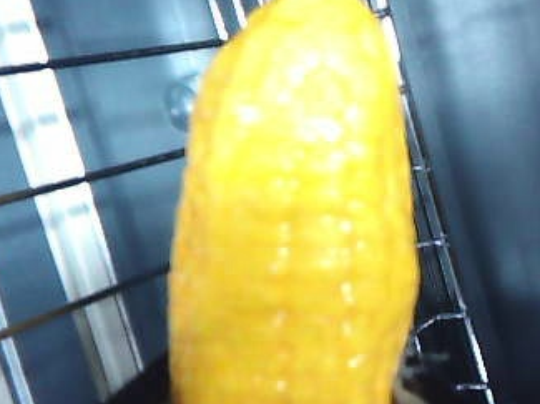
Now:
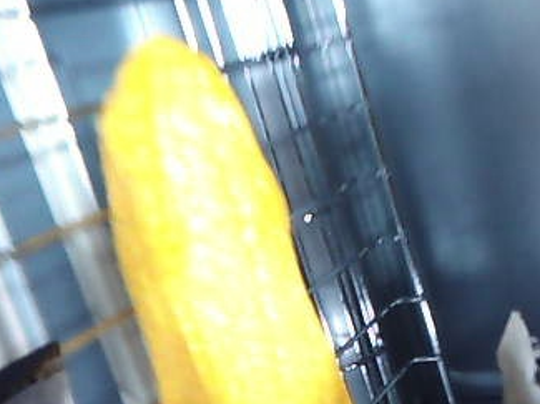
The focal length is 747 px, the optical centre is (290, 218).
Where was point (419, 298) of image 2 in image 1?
[462, 314]
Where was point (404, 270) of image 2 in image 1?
[452, 284]
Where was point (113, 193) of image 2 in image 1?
moved
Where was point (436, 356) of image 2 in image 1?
[486, 385]
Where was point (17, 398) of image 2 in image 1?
on the gripper
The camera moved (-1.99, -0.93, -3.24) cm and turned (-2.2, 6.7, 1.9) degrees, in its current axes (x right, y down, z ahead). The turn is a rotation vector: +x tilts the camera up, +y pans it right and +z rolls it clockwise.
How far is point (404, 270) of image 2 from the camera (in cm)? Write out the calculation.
In image 1: (452, 284)
Lens distortion: small
Without the rotation = (452, 284) rotated by (2.2, -6.7, -1.9) degrees = (364, 250)
Disparity in x = 364 − 404 = -40 px
Pixels from centre = 364 − 290 = 74 px
Depth = (focal length × move right − pixels from centre × move ahead) ÷ disparity = (747 × (-1.99) − 74 × (-3.24)) ÷ (-40) = (-1486.53 − (-239.76)) ÷ (-40) = -1246.77 ÷ (-40) = 31.2 cm
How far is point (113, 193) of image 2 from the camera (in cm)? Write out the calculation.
In image 1: it moved, so can't triangulate
Depth ≈ 17.7 cm
